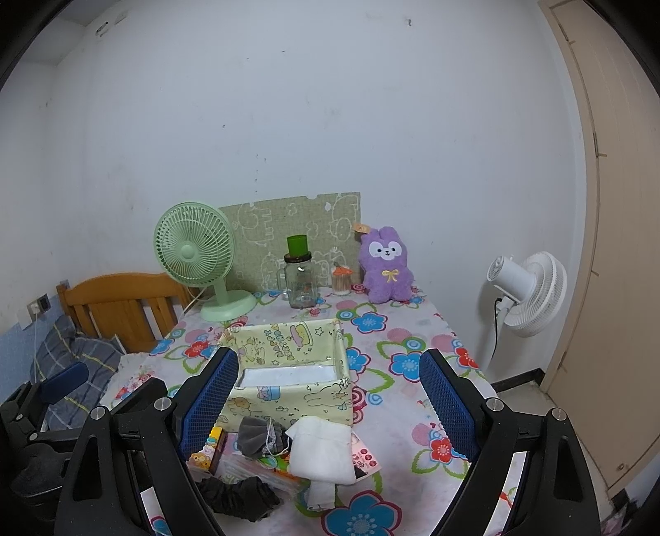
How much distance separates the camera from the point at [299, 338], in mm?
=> Its depth is about 416 mm.
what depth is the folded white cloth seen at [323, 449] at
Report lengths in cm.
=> Its depth is about 24 cm.
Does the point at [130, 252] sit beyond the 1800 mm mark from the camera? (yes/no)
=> no
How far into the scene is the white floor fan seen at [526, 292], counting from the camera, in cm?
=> I'd estimate 61 cm.
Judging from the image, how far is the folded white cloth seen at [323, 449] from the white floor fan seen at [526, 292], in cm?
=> That's roughly 73 cm.
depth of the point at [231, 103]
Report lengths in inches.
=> It's 23 in away.
